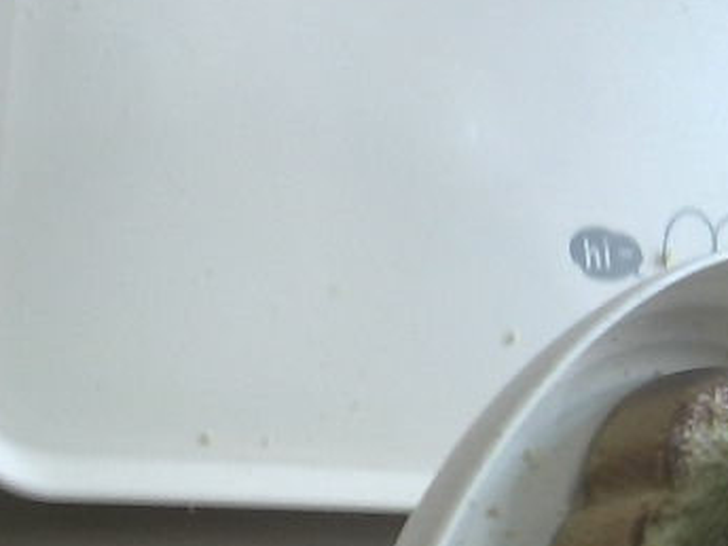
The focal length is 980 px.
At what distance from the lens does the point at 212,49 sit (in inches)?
10.68

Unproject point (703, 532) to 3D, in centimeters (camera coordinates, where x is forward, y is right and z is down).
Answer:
(17.2, 5.7, 4.4)

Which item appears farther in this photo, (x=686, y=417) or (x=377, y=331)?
(x=377, y=331)

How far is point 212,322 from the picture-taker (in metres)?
0.258

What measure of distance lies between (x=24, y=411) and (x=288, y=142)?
10.4 centimetres

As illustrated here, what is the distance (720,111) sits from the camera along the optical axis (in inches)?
14.01

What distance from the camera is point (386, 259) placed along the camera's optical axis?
286 millimetres

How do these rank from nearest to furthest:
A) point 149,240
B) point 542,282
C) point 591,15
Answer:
point 149,240
point 542,282
point 591,15

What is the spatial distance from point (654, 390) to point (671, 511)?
2.6cm

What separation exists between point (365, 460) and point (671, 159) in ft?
0.496

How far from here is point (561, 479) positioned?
0.183m

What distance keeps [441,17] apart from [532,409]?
17.3 centimetres

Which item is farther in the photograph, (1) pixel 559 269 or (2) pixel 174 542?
(1) pixel 559 269

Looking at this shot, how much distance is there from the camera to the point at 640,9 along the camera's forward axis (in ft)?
1.134

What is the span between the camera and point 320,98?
0.933 feet

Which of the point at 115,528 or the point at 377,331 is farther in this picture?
the point at 377,331

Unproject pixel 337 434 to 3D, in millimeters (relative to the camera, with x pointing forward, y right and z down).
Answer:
(270, -7, 45)

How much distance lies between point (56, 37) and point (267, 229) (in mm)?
74

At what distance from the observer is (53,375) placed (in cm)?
23.7

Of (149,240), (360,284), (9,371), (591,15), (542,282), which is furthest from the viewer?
(591,15)

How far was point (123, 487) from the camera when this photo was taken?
23.2 centimetres

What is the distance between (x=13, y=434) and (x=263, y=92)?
11.6 cm

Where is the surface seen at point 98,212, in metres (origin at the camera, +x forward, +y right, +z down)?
(0.249, -0.068, -0.016)
